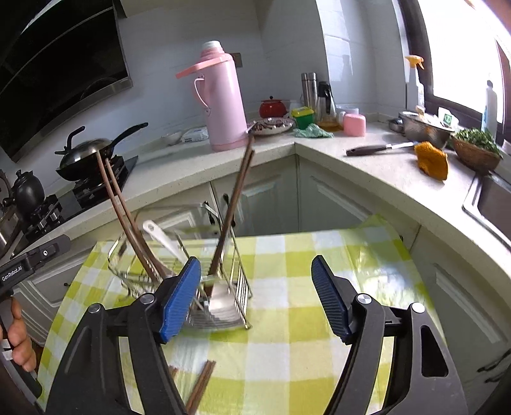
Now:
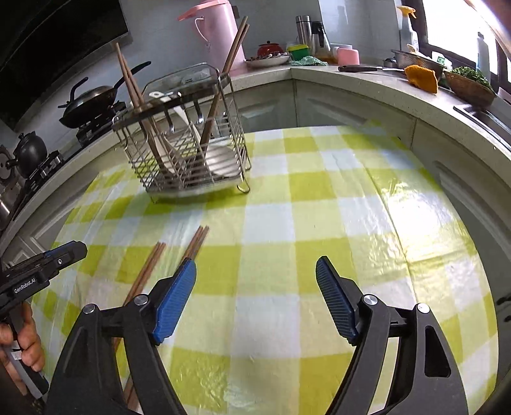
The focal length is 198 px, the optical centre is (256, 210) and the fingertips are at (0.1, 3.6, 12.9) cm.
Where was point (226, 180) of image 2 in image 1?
[228, 325]
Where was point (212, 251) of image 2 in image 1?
[219, 381]
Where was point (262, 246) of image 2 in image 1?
[262, 382]
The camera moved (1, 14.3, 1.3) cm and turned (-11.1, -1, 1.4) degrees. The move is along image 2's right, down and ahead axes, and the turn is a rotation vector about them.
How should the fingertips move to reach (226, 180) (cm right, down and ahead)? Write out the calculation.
Match in image 1: (228, 325)
Lens distortion: too large to triangulate
Estimated depth: about 24.4 cm
Right of the camera = (x - centre x) * depth / focal length = (226 - 256) * 24.4 / 198 = -3.7 cm
Down from the camera = (y - centre y) * depth / focal length = (180 - 210) * 24.4 / 198 = -3.7 cm
From the fingertips = (right, down, depth) - fingertips = (-3.7, -3.7, 24.4) - (0.1, 3.6, 12.9) = (-3.8, -7.3, 11.5) cm
Would closing now pinch that exact spot? no
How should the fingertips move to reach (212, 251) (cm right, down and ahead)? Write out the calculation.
Match in image 1: (219, 381)
Lens distortion: too large to triangulate
Estimated depth: about 21.3 cm
Right of the camera: about -4.9 cm
Down from the camera: about 4.5 cm
From the fingertips = (right, down, depth) - fingertips = (-4.9, 4.5, 21.3) - (0.1, 3.6, 12.9) = (-5.0, 0.9, 8.4) cm
Would closing now pinch that exact spot? no
